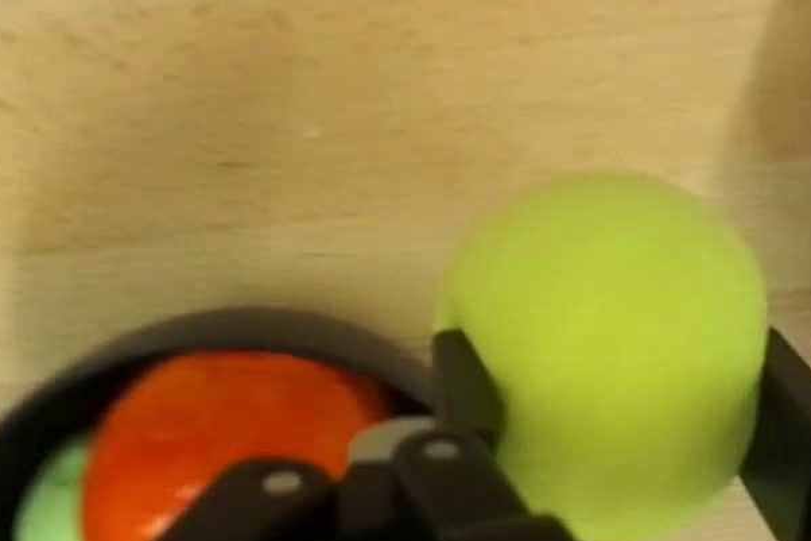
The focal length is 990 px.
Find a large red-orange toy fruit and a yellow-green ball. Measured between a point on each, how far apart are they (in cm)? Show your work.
Large red-orange toy fruit: pixel (228, 405), depth ~ 26.2 cm
Yellow-green ball: pixel (605, 281), depth ~ 14.3 cm
Offset in the image plane ~ 8.6 cm
Depth offset = 26.2 - 14.3 = 11.9 cm
Total distance = sqrt(offset in the image plane**2 + depth offset**2) = sqrt(8.6**2 + 11.9**2) = 14.7 cm
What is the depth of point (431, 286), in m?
0.307
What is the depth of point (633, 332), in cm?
14.2
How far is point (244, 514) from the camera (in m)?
0.112
